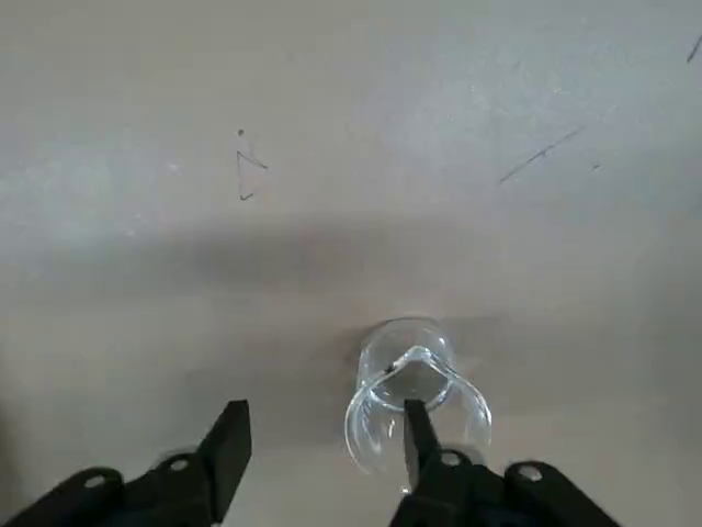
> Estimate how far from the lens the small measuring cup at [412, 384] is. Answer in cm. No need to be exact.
20 cm
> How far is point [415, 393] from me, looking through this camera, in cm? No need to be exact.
20 cm
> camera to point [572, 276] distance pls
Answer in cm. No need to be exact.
19 cm
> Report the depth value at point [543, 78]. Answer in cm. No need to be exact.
18 cm
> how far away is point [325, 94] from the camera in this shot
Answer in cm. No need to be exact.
18 cm
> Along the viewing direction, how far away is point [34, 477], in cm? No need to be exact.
23 cm
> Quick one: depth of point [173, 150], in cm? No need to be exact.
19 cm
